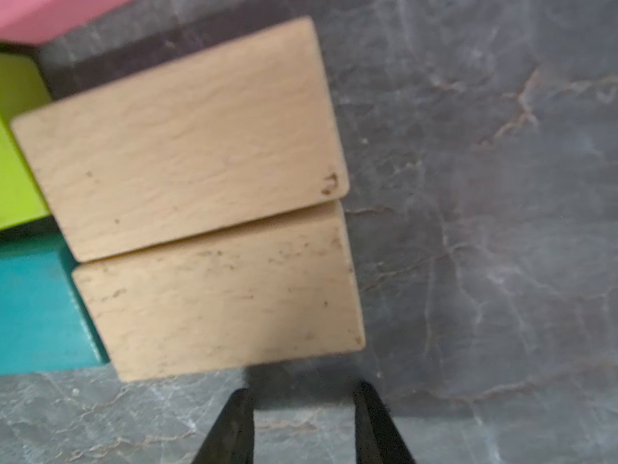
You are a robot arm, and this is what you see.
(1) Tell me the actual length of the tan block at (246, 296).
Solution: I'd say 5.9 centimeters.
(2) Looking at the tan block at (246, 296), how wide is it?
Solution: Around 3.0 centimeters, I'd say.
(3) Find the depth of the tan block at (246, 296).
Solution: Depth: 7.2 centimeters.
